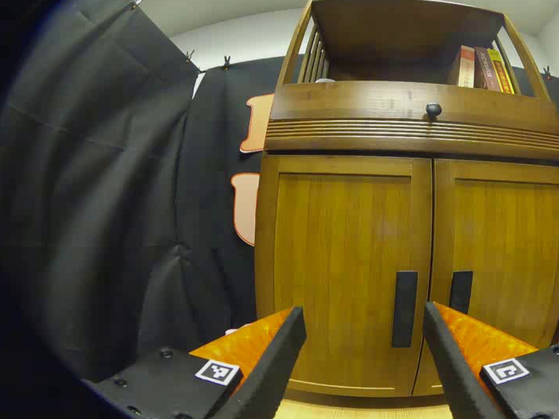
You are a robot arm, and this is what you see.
Query: Quick one: depth of the black vertical handle at column 404, row 308? Spell it out.
Result: twelve inches
Query: Tell me how far into the scene the brown wooden shoe cabinet at column 410, row 222 sits, measured from the camera. Spell it out.
Result: thirteen inches
Query: Looking at this photo, what's the depth of the matching handle at column 461, row 292? Spell it out.
Result: eleven inches
Query: Could you estimate how far the round knob at column 433, row 110 is from the camera? Spell it out.
Result: twelve inches
Query: Does the gap between the lens and point column 170, row 80 exceed 24 inches?
Result: yes
Query: Is point column 375, row 26 in front of point column 463, row 372, as seen from the camera?
Result: no
Query: Which object has the greater depth, point column 354, row 117 or point column 448, row 200?
Result: point column 354, row 117
